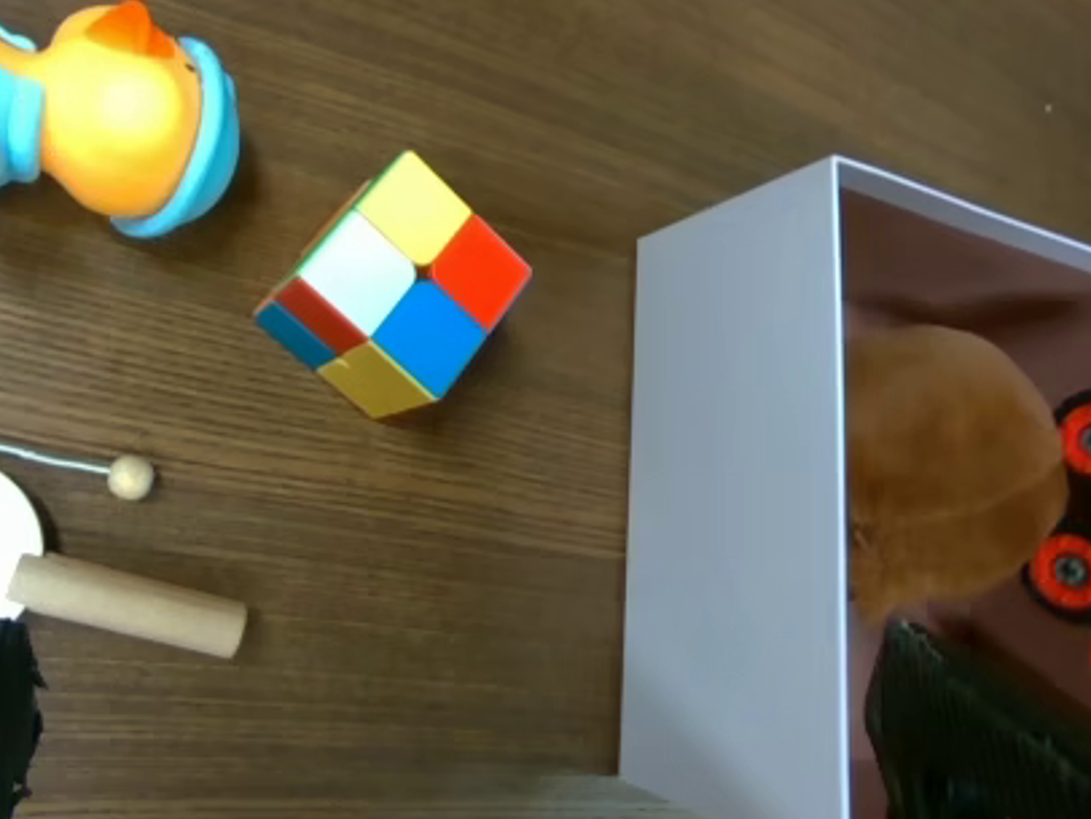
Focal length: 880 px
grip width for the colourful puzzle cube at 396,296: 2 inches
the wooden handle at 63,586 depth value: 8 inches
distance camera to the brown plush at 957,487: 11 inches
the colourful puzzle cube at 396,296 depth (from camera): 9 inches
